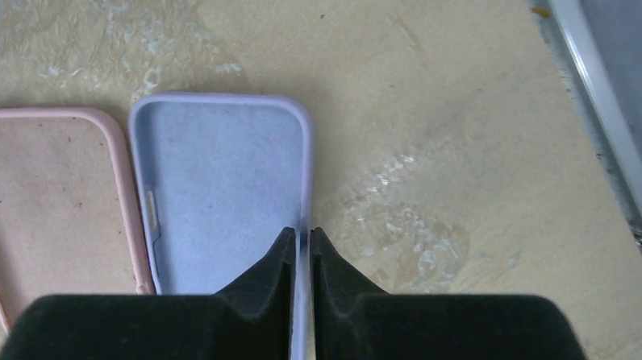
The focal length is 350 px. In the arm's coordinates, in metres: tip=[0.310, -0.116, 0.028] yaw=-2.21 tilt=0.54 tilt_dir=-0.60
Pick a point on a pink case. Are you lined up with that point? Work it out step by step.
Pink case: pixel (44, 156)
Where the gripper would land: (303, 220)
Error right in the image ≈ -0.116 m
Error up in the image ≈ 0.030 m
Image right, in the arm's axes = (cos(yaw), sin(yaw)) = (cos(-2.21), sin(-2.21)) = (-0.597, -0.803)
Image up, in the arm's axes = (-sin(yaw), cos(yaw)) = (0.803, -0.597)
Move = error right × image right + error up × image up = -0.116 × (-0.597, -0.803) + 0.030 × (0.803, -0.597) = (0.093, 0.075) m
Goal = tip + move = (0.310, -0.116) + (0.093, 0.075) = (0.403, -0.041) m
Distance to move = √(0.093² + 0.075²) = 0.119 m
Lined up (within 0.02 m)? 0.119 ≥ 0.02, so no
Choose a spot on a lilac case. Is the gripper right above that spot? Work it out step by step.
Lilac case: pixel (223, 144)
Where the gripper would land: (303, 220)
Error right in the image ≈ -0.036 m
Error up in the image ≈ 0.035 m
Image right, in the arm's axes = (cos(yaw), sin(yaw)) = (cos(-2.21), sin(-2.21)) = (-0.597, -0.803)
Image up, in the arm's axes = (-sin(yaw), cos(yaw)) = (0.803, -0.597)
Move = error right × image right + error up × image up = -0.036 × (-0.597, -0.803) + 0.035 × (0.803, -0.597) = (0.050, 0.008) m
Goal = tip + move = (0.310, -0.116) + (0.050, 0.008) = (0.360, -0.108) m
Distance to move = √(0.050² + 0.008²) = 0.051 m
Lined up (within 0.02 m)? 0.051 ≥ 0.02, so no
